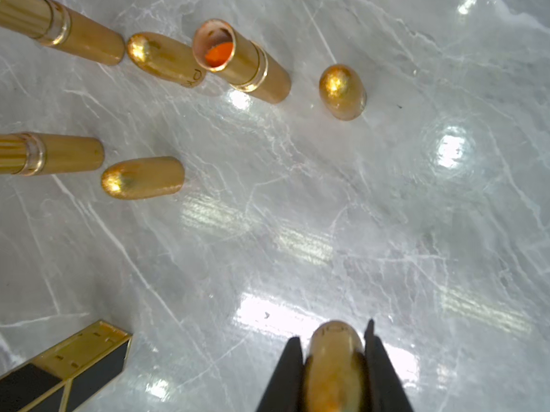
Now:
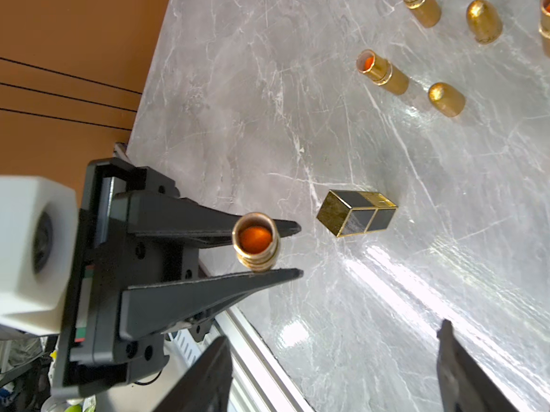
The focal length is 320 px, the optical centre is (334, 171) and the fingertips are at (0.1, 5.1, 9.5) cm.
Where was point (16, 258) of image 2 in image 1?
out of view
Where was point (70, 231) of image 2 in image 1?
out of view
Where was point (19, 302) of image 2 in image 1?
out of view
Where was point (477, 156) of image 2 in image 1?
[215, 244]
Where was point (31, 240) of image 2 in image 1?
out of view
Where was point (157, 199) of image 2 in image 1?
out of view
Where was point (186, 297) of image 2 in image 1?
out of view
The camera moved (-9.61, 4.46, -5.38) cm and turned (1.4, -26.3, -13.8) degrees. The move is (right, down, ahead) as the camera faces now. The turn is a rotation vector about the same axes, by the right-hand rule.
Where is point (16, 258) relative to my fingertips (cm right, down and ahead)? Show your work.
Match in image 1: out of view, so can't triangulate
Depth ≈ 8.4 cm
Right of the camera ≈ -8.3 cm
Down from the camera ≈ 2.1 cm
From the fingertips = (right, down, depth) - fingertips = (-8.3, 2.1, 8.4) - (0.1, 5.1, 9.5) = (-8.4, -3.0, -1.1) cm
Between the fingers? no
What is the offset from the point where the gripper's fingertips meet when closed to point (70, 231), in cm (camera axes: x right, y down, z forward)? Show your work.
Match in image 1: out of view, so can't triangulate
Depth ≈ 10.8 cm
Right of the camera = (x - centre x) * depth / focal length = (70 - 334) * 10.8 / 320 = -8.9 cm
Down from the camera = (y - centre y) * depth / focal length = (231 - 171) * 10.8 / 320 = 2.0 cm
From the fingertips = (right, down, depth) - fingertips = (-8.9, 2.0, 10.8) - (0.1, 5.1, 9.5) = (-9.0, -3.1, 1.3) cm
Between the fingers? no
